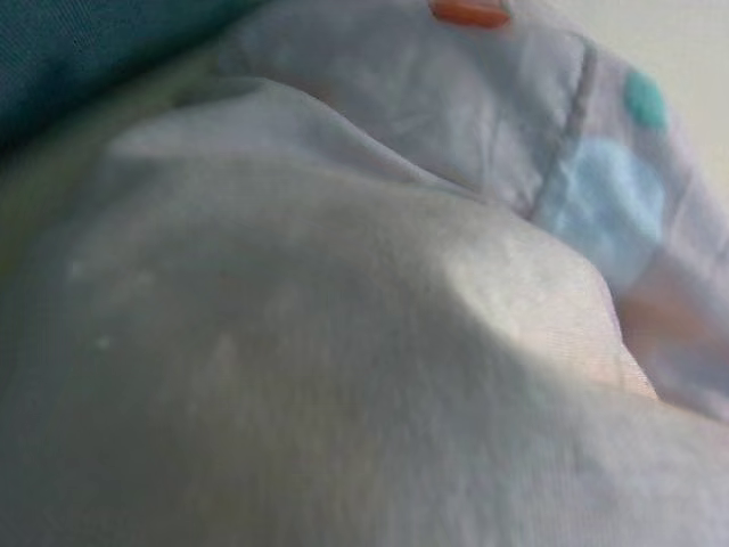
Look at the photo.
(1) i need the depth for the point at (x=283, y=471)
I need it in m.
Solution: Around 0.072m.
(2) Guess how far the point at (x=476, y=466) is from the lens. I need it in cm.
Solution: 7.3cm, roughly.
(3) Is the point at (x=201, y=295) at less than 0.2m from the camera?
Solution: Yes
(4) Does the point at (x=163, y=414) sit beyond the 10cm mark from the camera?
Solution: No
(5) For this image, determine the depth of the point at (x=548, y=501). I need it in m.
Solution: 0.072m, roughly.
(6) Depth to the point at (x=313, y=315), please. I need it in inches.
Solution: Approximately 3.6in.
